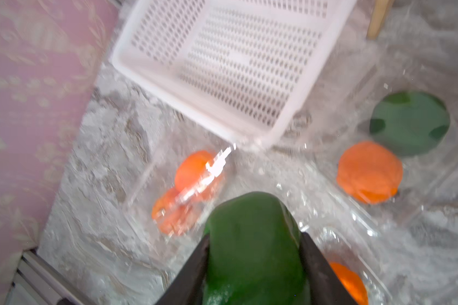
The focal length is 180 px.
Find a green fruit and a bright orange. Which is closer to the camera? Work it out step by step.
Green fruit: pixel (256, 274), depth ≈ 7.1 cm
Bright orange: pixel (370, 167), depth ≈ 19.8 cm
Comparison: 7.1 < 19.8
Answer: green fruit
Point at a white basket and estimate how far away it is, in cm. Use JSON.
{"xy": [225, 45], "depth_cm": 37.7}
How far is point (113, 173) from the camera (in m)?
0.421
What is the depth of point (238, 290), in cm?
6.9
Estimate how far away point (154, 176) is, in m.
0.378
